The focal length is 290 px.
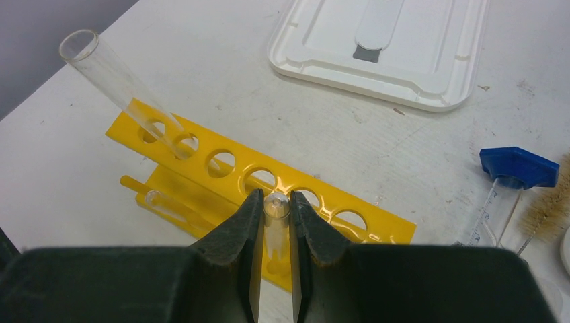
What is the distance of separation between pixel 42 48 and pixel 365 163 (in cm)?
47.1

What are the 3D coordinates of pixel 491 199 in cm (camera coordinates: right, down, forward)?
(17.6, 3.2, 24.4)

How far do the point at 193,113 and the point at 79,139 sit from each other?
0.455 ft

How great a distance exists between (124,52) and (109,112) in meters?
0.093

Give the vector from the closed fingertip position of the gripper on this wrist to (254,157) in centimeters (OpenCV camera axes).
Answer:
(-1.6, -2.1, 4.8)

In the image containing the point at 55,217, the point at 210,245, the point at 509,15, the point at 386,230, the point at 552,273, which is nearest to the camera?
the point at 210,245

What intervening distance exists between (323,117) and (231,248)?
0.817 ft

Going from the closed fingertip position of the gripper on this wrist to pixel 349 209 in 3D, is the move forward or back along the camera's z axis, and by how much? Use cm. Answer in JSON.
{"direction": "forward", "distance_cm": 2.8}

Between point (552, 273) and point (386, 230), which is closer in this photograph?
point (386, 230)

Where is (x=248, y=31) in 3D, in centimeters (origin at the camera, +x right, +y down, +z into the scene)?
(-4.4, -16.5, 37.0)

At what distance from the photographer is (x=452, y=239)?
24.7 centimetres

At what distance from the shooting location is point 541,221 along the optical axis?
9.28 inches

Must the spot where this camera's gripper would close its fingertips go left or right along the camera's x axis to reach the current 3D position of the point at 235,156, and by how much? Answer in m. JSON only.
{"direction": "left", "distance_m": 0.029}

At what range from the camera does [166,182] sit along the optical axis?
28.7cm

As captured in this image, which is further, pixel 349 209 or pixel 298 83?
pixel 298 83

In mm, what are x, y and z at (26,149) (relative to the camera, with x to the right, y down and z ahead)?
(-303, -14, 341)

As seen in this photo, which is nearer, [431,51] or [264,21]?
[431,51]

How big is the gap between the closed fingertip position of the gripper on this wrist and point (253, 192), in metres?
0.015

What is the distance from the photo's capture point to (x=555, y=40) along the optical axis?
31.0 cm

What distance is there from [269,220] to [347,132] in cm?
19.3

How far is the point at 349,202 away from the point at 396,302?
15.1cm

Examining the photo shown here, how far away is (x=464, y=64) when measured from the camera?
1.007 feet

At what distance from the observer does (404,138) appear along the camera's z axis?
0.289 metres

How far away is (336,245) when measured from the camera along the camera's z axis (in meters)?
0.079

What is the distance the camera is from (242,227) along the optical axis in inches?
3.68

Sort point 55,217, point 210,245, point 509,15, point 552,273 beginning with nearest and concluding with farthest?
1. point 210,245
2. point 552,273
3. point 55,217
4. point 509,15

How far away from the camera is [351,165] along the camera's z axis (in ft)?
0.933
